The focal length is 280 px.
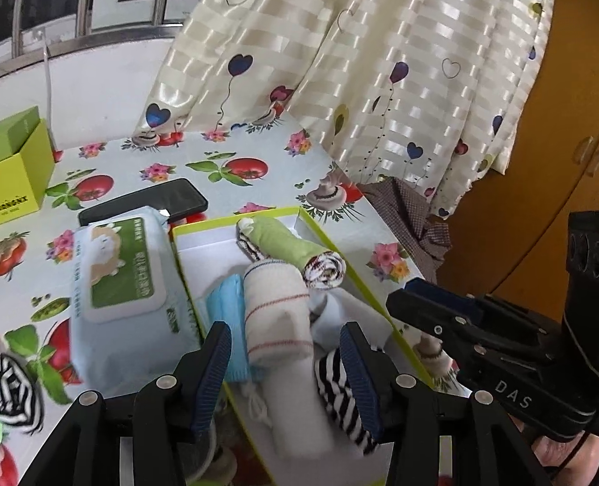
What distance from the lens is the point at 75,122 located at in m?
0.34

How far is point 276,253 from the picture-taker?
0.24m

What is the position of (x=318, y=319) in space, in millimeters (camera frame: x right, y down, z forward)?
(15, 60, 210)

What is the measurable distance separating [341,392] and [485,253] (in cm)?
87.9

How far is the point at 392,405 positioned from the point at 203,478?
0.526ft

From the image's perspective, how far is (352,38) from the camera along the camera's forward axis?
43.5 centimetres

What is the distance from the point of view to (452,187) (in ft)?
2.52

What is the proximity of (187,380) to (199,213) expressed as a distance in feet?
0.91

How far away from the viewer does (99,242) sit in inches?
6.80

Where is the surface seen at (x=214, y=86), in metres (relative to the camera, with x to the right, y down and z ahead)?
(-0.138, -0.268, 0.395)

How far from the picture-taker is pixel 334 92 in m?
0.52

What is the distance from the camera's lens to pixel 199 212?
0.32 m

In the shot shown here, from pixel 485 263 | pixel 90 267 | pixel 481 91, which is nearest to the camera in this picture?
pixel 90 267

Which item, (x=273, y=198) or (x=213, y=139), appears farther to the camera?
(x=213, y=139)

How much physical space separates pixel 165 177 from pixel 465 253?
942 millimetres

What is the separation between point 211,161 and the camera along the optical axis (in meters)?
0.42

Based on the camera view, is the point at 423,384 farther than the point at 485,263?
No

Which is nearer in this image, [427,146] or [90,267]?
[90,267]

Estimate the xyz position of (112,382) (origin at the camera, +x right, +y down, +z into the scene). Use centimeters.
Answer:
(-12.1, 9.0, 13.2)

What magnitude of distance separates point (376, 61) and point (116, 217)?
51.2cm

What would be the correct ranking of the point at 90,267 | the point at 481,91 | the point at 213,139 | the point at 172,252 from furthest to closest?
the point at 481,91 → the point at 213,139 → the point at 172,252 → the point at 90,267

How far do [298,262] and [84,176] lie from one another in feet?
1.21

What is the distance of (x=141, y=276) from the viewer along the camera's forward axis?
0.17m
